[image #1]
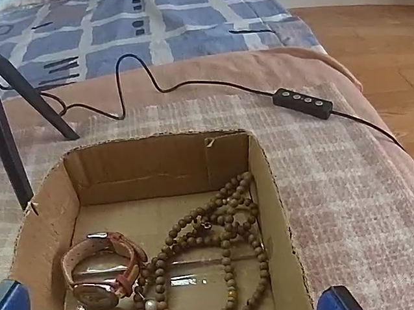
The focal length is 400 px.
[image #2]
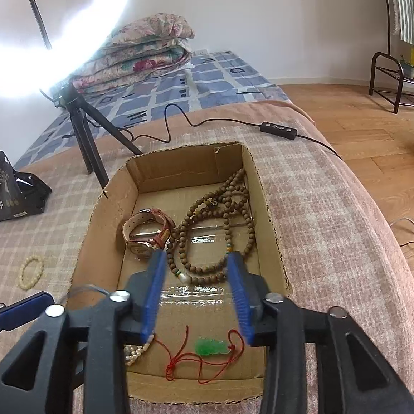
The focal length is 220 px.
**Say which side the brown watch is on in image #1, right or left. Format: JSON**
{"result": "left"}

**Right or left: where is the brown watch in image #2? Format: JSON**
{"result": "left"}

